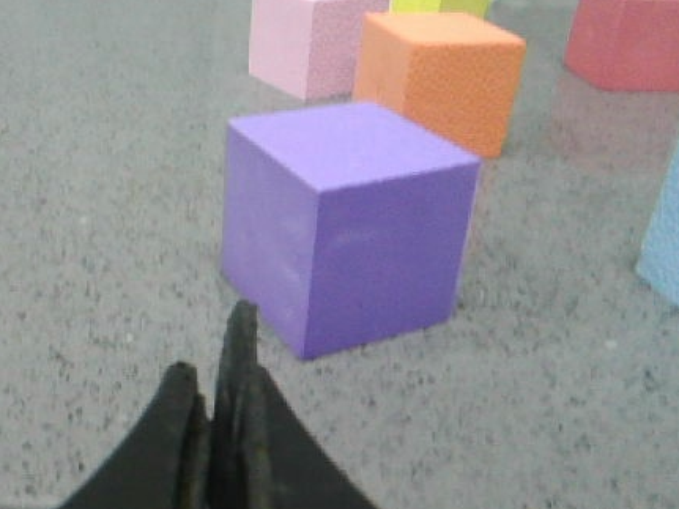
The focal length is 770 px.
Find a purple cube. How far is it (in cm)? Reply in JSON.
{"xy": [347, 200], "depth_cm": 22.2}
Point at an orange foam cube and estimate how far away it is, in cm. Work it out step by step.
Location: (441, 68)
Opposite edges: (360, 56), (516, 95)
Apparent span = sqrt((516 - 360)^2 + (95 - 56)^2) = 161 px
Physical span ≈ 8.1 cm
Distance from the camera = focal length * physical span / apparent span = 770 * 8.1 / 161 = 38.7 cm
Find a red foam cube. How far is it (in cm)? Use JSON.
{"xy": [638, 32], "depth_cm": 49.5}
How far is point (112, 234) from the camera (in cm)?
31.2
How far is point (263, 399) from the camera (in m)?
0.105
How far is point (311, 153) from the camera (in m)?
0.239
